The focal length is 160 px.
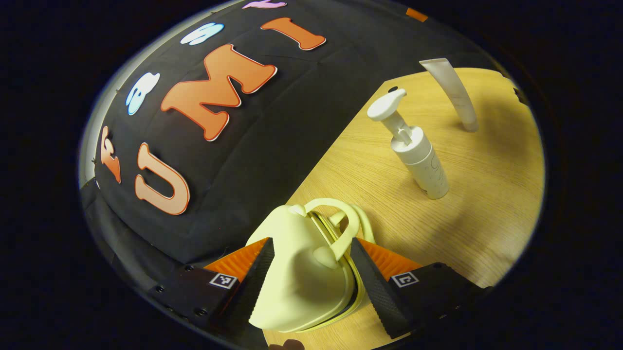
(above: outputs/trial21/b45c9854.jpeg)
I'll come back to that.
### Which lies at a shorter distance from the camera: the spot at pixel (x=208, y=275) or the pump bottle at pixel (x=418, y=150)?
The spot at pixel (x=208, y=275)

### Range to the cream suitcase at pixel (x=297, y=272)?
15.0 cm

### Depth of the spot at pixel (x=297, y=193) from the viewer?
62.3 cm

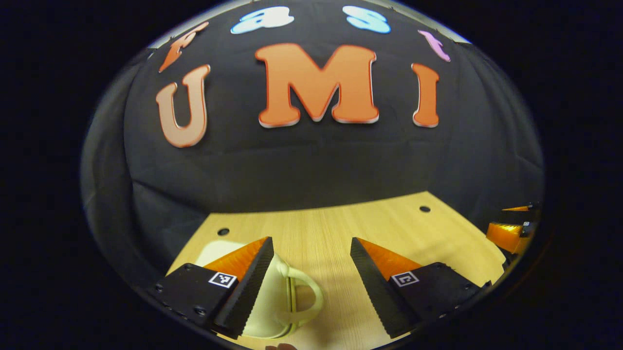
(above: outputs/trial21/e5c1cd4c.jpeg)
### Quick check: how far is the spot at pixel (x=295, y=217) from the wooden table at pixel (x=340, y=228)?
19.1 cm

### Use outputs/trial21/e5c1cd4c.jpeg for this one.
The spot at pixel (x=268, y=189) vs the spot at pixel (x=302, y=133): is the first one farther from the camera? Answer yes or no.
Yes

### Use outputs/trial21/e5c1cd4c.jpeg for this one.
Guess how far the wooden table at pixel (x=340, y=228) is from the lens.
52.7 cm

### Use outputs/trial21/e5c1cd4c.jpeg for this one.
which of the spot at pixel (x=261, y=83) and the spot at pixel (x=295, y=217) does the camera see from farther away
The spot at pixel (x=295, y=217)

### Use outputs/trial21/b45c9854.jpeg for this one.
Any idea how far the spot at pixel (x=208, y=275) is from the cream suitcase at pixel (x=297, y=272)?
11.6 cm

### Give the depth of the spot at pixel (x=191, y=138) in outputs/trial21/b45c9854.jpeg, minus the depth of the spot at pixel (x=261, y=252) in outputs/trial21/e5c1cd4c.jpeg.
29.1 cm

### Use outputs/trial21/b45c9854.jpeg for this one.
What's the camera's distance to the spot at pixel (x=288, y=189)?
63.2 cm

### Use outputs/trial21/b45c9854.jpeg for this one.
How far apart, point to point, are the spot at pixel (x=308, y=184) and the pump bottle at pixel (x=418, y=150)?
47.5 cm

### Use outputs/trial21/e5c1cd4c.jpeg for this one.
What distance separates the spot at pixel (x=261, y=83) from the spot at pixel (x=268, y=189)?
41.9 cm

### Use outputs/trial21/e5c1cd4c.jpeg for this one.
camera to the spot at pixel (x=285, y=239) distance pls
49.3 cm

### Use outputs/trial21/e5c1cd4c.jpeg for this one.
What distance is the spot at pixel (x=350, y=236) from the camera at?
48.1 cm

